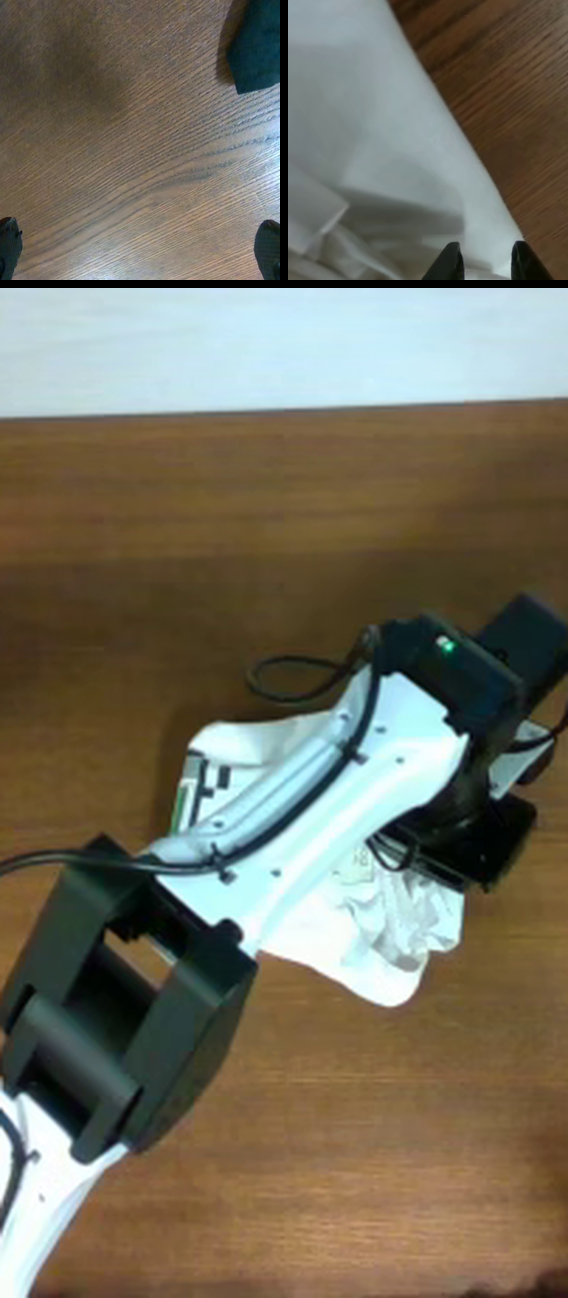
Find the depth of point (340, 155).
Roughly 130 millimeters.
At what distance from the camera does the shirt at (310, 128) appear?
Roughly 126 millimeters.
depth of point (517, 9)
Roughly 112 millimeters.
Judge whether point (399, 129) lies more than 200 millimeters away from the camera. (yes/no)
No.
